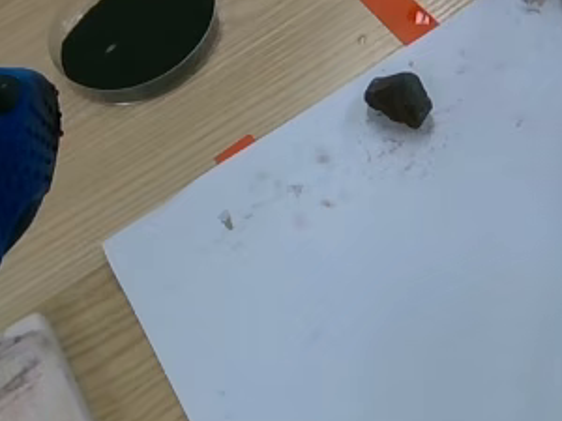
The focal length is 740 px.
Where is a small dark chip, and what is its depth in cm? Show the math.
Position in the image: (399, 98)
Edge pixels: (371, 81), (429, 110)
Size in pixels = sqrt((429 - 371)^2 + (110 - 81)^2) = 65 px
True size: about 2.8 cm
Depth = focal length * true size / size in pixels = 740 * 2.8 / 65 = 31.9 cm
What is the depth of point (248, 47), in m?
0.36
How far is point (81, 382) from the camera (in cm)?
28.6
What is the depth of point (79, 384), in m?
0.28
